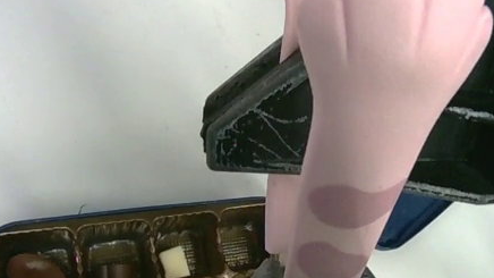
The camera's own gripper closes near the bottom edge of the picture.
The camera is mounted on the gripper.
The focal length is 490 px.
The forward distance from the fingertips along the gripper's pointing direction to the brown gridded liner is 9.3 centimeters.
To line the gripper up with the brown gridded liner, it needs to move 13.9 centimeters to the left.
